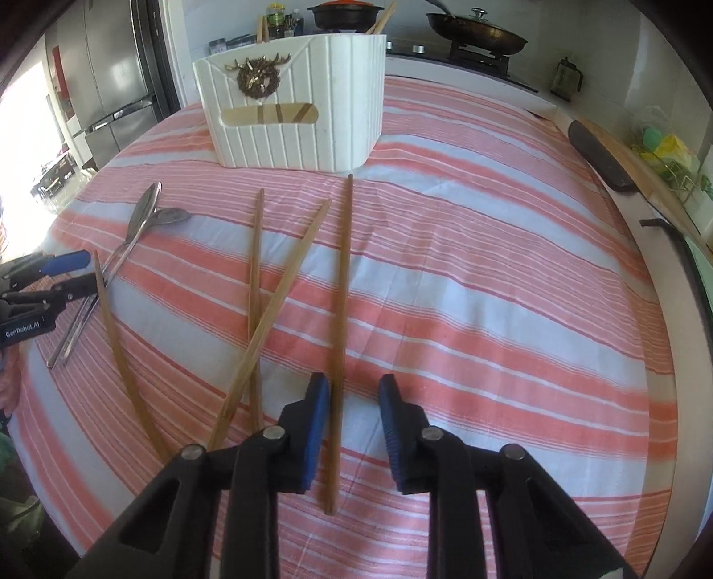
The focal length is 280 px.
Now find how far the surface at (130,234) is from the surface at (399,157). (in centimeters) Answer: Roughly 26.4 cm
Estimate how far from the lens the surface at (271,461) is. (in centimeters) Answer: Roughly 6.5 cm
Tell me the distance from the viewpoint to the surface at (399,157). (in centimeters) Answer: Roughly 23.3 cm
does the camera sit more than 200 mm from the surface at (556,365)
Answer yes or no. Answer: No
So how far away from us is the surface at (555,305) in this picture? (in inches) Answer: Roughly 5.8 in
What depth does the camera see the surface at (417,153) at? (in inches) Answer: Roughly 9.4 in
